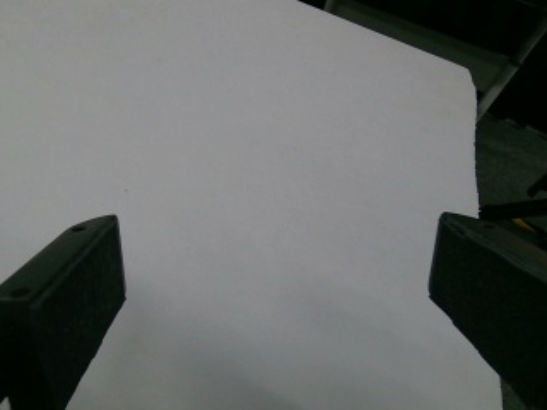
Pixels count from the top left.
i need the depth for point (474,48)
155.3 centimeters
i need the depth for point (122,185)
17.2 centimeters
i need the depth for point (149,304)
13.6 centimeters
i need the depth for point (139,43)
27.1 centimeters
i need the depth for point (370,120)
28.2 centimeters
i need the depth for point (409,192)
23.2 centimeters
